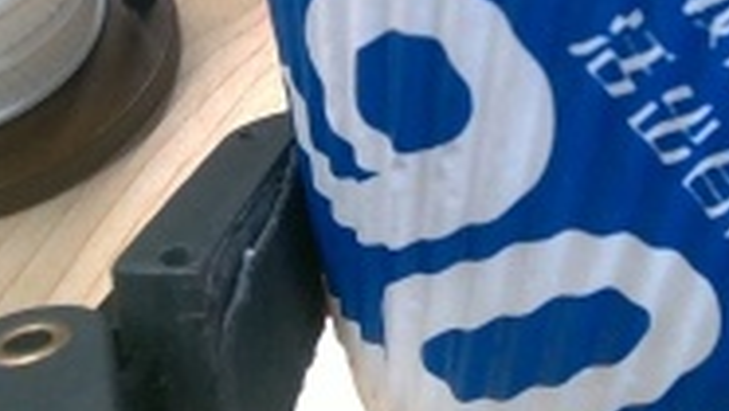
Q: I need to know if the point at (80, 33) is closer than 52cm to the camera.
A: yes
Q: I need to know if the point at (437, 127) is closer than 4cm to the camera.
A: no
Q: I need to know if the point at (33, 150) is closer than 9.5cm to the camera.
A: no
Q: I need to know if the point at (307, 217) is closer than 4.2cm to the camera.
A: no
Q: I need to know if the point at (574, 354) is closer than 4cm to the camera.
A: no
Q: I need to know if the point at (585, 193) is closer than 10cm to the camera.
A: yes
